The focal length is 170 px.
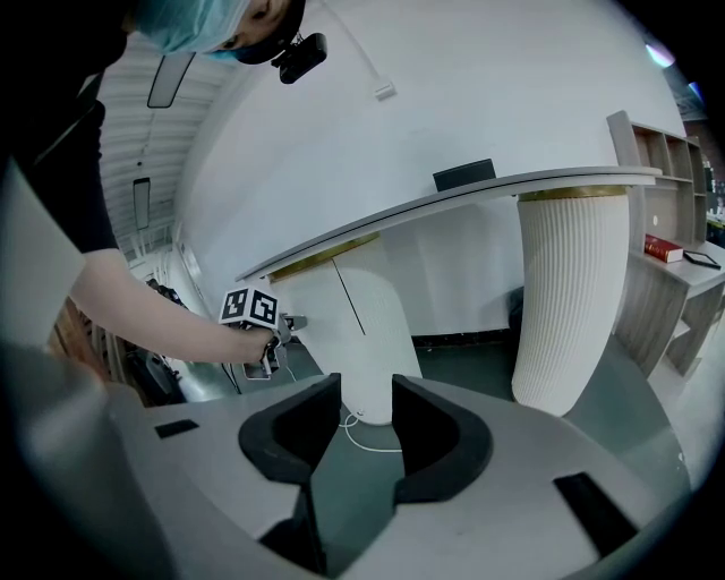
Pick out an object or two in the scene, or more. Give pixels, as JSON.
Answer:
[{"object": "red book", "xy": [663, 246]}]

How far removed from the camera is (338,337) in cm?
44.8

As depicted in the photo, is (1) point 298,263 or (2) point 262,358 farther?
(1) point 298,263

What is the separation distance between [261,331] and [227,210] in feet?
5.227

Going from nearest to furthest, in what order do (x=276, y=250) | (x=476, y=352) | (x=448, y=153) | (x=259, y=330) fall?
(x=259, y=330), (x=448, y=153), (x=476, y=352), (x=276, y=250)

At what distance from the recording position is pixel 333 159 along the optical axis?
719 mm

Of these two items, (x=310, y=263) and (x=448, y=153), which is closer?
(x=310, y=263)

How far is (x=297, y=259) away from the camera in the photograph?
0.978ft

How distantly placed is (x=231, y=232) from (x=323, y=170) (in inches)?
44.58

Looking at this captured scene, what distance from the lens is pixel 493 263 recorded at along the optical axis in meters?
0.648

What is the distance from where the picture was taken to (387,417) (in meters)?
0.582

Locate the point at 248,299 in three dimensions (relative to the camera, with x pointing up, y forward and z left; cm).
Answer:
(-1.7, 25.0, 19.3)

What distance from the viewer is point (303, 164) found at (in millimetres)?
786

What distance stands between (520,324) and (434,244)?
19.73 inches

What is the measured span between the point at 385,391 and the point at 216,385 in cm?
208.0

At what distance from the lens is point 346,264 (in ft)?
1.310

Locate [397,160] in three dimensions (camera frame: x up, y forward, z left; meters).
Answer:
(0.554, 0.625, -0.134)

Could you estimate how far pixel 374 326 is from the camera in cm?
48.0
